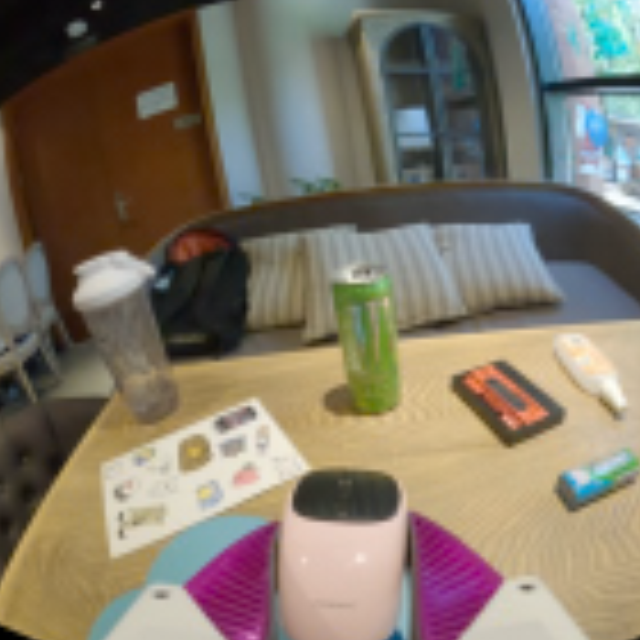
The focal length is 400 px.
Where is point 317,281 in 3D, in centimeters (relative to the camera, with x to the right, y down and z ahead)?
(-0.7, -11.9, 121.2)

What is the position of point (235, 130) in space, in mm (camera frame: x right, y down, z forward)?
(-608, -1379, 2605)

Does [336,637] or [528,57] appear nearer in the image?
[336,637]

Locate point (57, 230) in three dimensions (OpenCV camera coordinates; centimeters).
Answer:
(-226.5, -84.5, 284.6)

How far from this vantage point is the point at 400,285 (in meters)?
1.15

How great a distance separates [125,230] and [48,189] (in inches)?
36.34

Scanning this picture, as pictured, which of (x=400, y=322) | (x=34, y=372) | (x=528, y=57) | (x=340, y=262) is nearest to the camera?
(x=400, y=322)

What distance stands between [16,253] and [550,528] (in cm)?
377.7

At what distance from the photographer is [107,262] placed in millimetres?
420

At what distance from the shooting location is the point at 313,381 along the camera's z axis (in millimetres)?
507

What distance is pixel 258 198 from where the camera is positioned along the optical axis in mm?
2775

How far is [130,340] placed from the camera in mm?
439

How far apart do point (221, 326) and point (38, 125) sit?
123.23 inches

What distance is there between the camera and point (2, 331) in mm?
1896

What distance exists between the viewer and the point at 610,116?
1363 millimetres

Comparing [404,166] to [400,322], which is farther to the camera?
[404,166]

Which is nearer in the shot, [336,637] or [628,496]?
[336,637]

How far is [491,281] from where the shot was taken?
1090mm

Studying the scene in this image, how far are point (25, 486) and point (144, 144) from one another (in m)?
2.80

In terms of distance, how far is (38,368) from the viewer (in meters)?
2.55

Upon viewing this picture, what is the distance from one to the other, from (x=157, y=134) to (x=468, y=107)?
2254mm

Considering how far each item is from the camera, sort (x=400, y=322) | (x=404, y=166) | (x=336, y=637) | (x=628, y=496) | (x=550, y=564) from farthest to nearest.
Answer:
(x=404, y=166)
(x=400, y=322)
(x=628, y=496)
(x=550, y=564)
(x=336, y=637)

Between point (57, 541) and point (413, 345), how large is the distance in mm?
519
